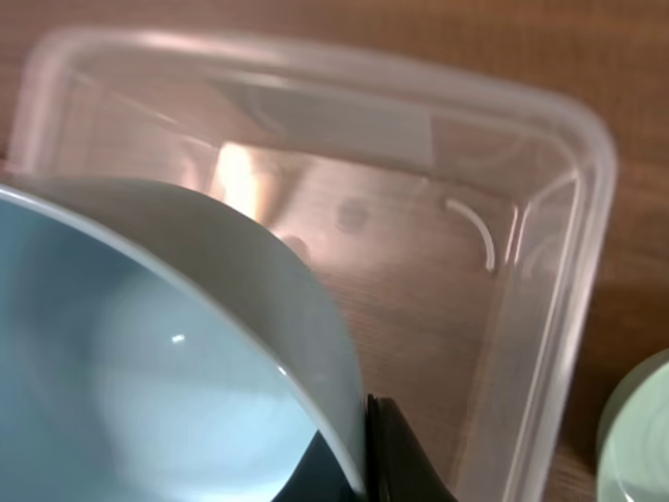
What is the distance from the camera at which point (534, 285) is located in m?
0.208

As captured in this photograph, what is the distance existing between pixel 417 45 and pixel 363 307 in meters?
0.136

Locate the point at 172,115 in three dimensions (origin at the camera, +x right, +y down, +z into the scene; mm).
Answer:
(-92, -77, 265)

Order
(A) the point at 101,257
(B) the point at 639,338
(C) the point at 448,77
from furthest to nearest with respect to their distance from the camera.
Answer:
(C) the point at 448,77, (B) the point at 639,338, (A) the point at 101,257

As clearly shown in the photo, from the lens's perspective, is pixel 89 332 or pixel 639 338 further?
pixel 639 338

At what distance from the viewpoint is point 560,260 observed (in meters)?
0.205

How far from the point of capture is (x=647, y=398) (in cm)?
19.1

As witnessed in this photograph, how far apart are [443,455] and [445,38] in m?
0.207

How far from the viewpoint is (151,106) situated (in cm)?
26.9

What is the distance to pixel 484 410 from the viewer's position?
213 mm

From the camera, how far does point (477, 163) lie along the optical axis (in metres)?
0.216

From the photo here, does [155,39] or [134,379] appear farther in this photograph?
[155,39]

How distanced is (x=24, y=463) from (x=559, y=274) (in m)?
0.206

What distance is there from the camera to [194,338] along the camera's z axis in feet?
0.395

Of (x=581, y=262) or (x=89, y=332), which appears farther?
(x=581, y=262)

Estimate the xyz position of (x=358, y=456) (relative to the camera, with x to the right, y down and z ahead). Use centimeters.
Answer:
(0.4, 3.0, 6.6)

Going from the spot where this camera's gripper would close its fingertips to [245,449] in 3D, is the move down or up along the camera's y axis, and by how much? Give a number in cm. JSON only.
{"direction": "down", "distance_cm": 2.1}

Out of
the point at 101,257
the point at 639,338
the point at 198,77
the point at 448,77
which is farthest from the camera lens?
the point at 198,77

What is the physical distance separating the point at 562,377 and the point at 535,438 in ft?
0.105

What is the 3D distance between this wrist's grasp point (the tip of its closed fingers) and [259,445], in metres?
0.048

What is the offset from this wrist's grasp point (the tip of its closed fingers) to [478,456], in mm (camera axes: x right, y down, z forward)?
(62, 65, 119)

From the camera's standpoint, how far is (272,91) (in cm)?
24.8

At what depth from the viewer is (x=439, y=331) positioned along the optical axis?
0.219 m

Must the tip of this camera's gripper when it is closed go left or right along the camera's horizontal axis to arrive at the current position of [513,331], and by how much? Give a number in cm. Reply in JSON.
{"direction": "right", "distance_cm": 7.8}

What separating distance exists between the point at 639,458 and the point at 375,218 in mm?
165

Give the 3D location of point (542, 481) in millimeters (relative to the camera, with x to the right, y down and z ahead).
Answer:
(98, 109, 204)

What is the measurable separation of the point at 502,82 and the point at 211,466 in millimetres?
203
